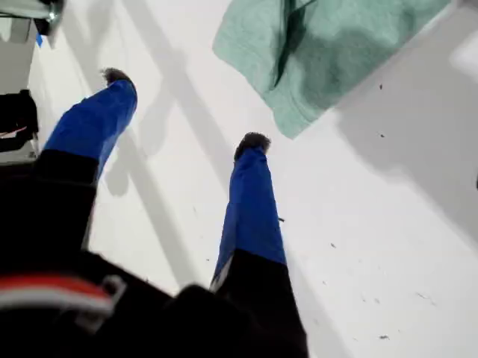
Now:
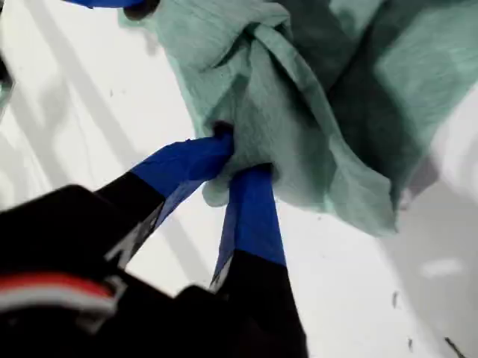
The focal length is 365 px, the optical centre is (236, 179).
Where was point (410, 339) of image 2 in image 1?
out of view
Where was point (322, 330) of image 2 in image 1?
[396, 257]
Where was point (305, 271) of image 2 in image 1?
[382, 180]
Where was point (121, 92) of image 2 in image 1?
out of view
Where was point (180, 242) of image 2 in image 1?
[229, 151]
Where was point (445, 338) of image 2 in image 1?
out of view
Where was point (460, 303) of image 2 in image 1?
out of view
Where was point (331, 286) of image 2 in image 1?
[417, 199]
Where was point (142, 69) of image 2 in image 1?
out of view
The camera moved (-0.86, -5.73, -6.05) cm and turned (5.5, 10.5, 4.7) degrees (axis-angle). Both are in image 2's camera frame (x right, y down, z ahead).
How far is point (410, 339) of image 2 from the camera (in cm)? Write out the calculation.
Match in image 1: out of view, so can't triangulate
Depth ≈ 25.0 cm
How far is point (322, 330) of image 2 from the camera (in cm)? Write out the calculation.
Match in image 1: (396, 257)
Lens distortion: small
Without the rotation = (396, 257) rotated by (-5.5, -10.5, -4.7) degrees = (331, 278)
Parallax in y = 278 - 330 = -52 px
Pixels from centre = 278 - 179 = 99 px
Depth = (focal length * move down - pixels from centre * move ahead) / parallax = (365 * (-5.73) - 99 * (-6.05)) / (-52) = (-2091.45 - (-598.95)) / (-52) = -1492.5 / (-52) = 28.7 cm
